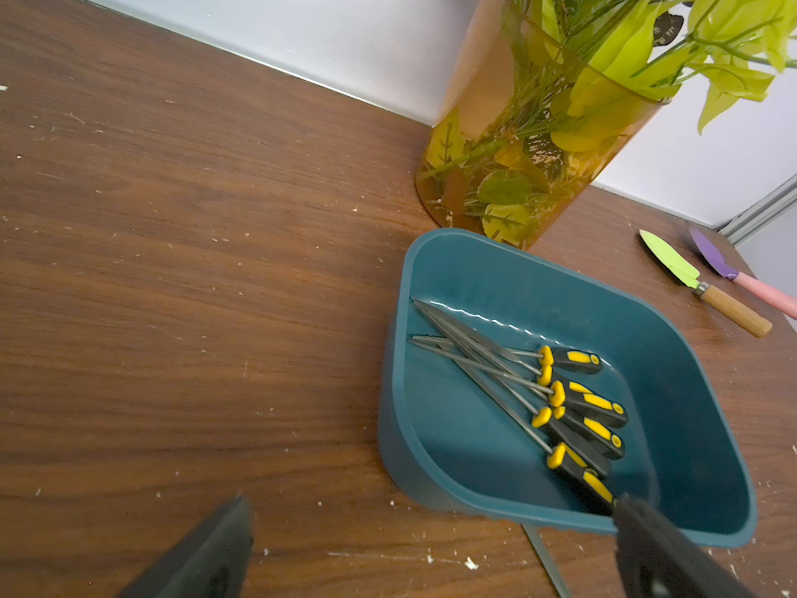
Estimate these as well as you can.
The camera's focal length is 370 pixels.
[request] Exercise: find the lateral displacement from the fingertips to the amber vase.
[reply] Right 8.3 centimeters.
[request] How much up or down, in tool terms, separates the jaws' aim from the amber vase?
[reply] Up 6.7 centimeters.
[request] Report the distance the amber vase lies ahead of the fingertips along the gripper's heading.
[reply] About 24.5 centimeters.
